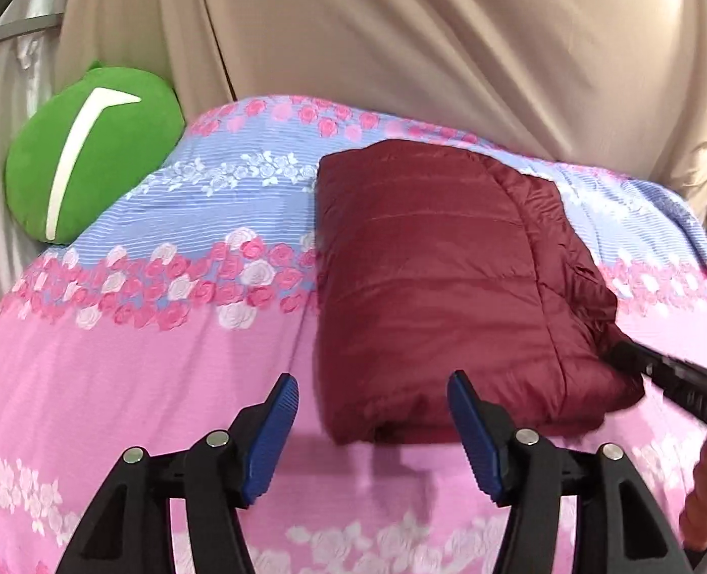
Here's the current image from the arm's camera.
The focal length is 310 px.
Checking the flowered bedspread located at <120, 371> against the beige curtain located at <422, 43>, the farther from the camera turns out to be the beige curtain.
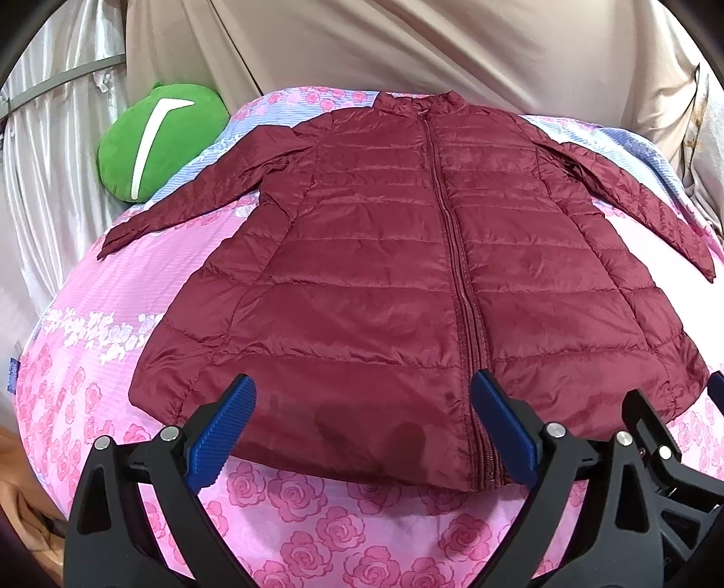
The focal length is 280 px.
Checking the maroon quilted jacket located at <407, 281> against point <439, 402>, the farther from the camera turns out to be the maroon quilted jacket located at <407, 281>.
